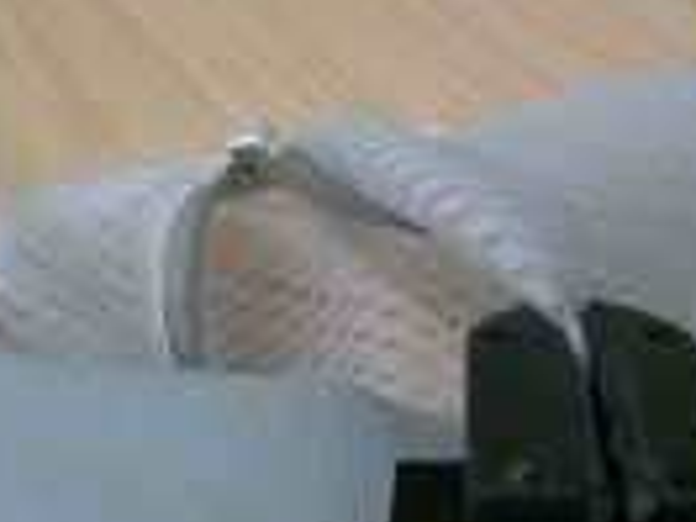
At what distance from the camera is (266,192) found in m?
0.217

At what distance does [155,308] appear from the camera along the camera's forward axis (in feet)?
0.714

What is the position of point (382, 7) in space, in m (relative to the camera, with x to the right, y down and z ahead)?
(0.010, -0.065, 0.298)

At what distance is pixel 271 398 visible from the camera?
201mm

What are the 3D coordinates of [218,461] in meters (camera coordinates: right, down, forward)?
(-0.021, 0.034, 0.196)

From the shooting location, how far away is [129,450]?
196mm

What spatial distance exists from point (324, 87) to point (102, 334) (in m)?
0.089

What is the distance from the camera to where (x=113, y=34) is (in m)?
0.300

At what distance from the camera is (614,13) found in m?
0.290

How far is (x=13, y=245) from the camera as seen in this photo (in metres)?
0.237

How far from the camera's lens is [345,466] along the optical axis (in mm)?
196

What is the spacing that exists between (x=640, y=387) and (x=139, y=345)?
148 millimetres

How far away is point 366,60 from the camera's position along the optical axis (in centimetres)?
28.6

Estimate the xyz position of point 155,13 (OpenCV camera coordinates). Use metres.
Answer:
(-0.049, -0.064, 0.304)

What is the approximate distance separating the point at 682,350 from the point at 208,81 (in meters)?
0.207
